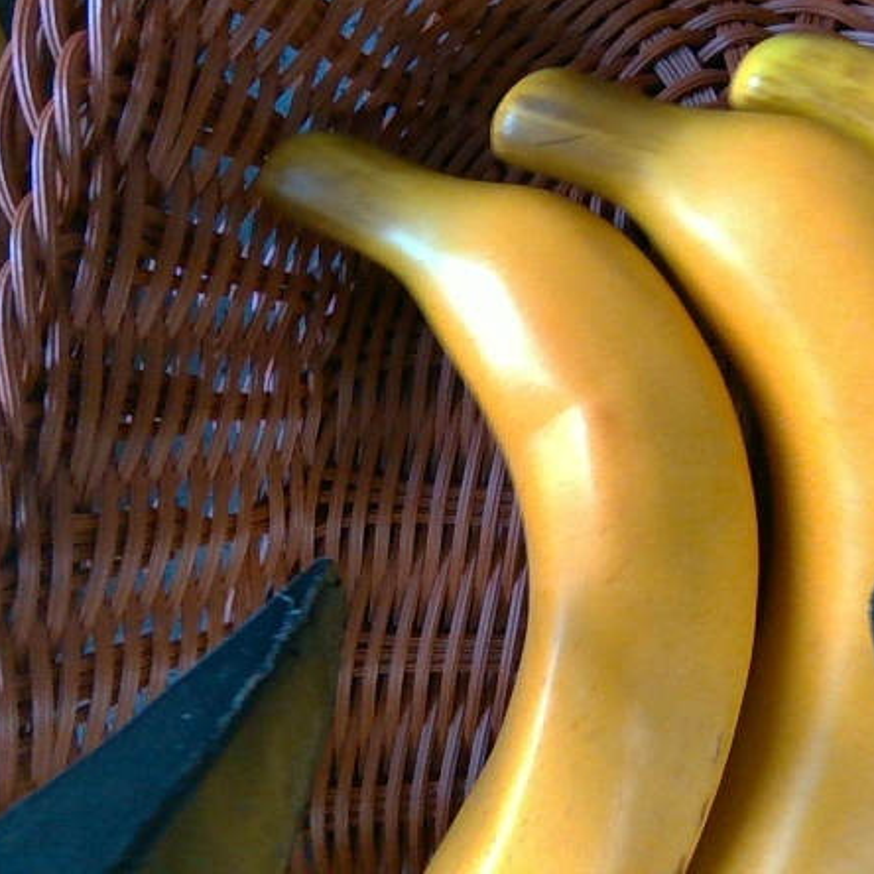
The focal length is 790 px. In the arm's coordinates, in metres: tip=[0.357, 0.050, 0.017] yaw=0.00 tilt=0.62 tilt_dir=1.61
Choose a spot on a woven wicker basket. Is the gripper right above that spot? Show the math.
Woven wicker basket: pixel (191, 402)
Spot straight below the gripper: (601, 578)
Error right in the picture ≈ -0.072 m
Error up in the picture ≈ 0.027 m
Picture right, in the arm's axes = (cos(yaw), sin(yaw)) = (cos(0.00), sin(0.00)) = (1.000, 0.000)
Picture up, in the arm's axes = (-sin(yaw), cos(yaw)) = (0.000, 1.000)
Move = error right * picture right + error up * picture up = -0.072 * (1.000, 0.000) + 0.027 * (0.000, 1.000) = (-0.072, 0.027) m
Goal = tip + move = (0.357, 0.050) + (-0.072, 0.027) = (0.285, 0.077) m
Distance to move = sqrt((-0.072)^2 + 0.027^2) = 0.077 m
Lined up (within 0.02 m)? 0.077 >= 0.02, so no
